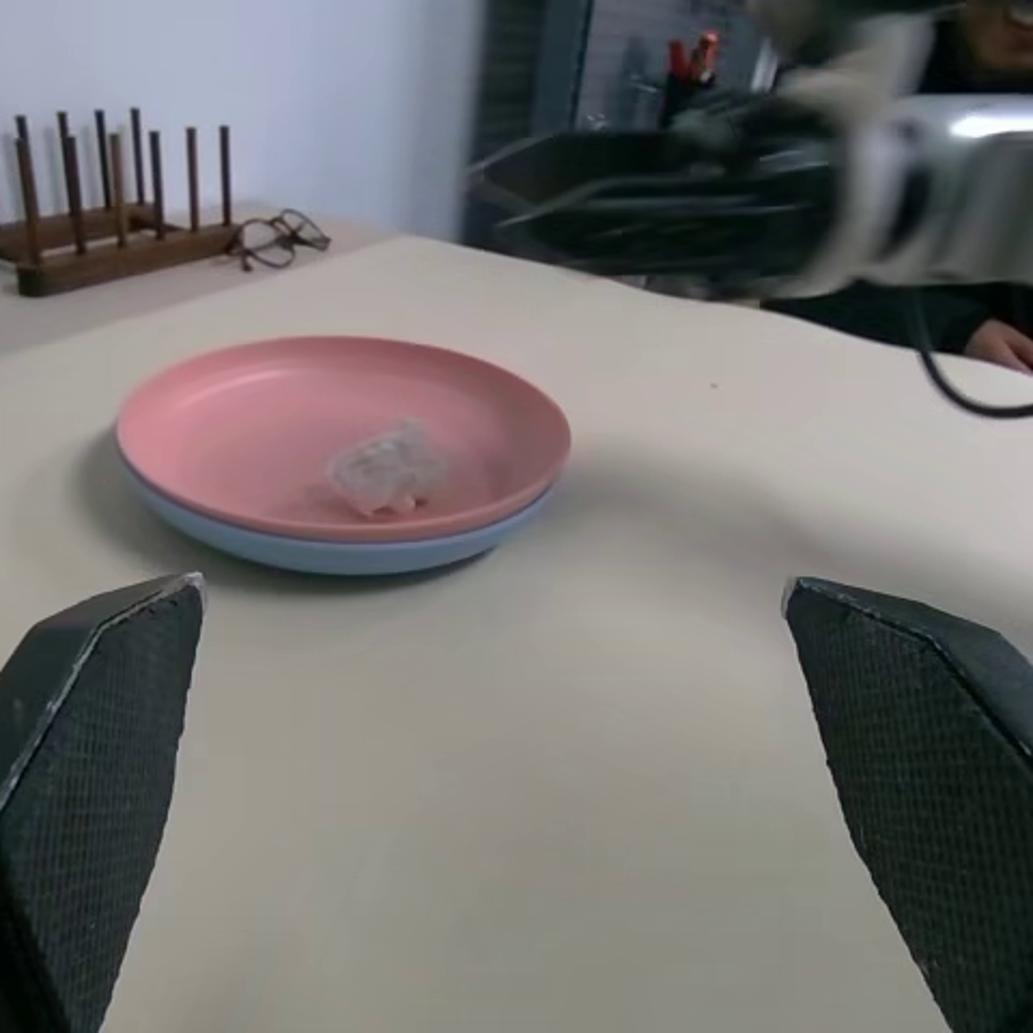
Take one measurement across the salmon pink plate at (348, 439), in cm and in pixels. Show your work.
Real span ~ 18.5 cm
Edges: (119, 439), (569, 439)
Span in pixels = 569 - 119 = 450 px
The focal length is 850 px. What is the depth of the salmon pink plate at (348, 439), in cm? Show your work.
Depth = focal length * real span / span in pixels = 850 * 18.5 / 450 = 34.9 cm
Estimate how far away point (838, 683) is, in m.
0.090
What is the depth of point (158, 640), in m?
0.087
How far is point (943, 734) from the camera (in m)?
0.072
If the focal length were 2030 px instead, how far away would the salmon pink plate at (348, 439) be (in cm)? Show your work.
Depth = focal length * real span / span in pixels = 2030 * 18.5 / 450 = 83.5 cm
